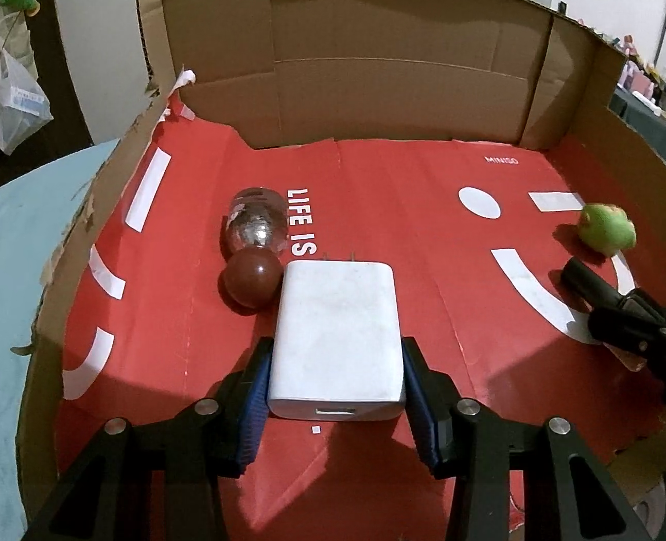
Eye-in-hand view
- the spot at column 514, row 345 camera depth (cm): 13.1
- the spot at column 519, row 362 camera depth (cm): 12.5
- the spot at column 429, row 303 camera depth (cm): 14.5
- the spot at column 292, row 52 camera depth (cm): 17.0
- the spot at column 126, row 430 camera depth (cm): 6.2
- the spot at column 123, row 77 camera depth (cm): 89.1
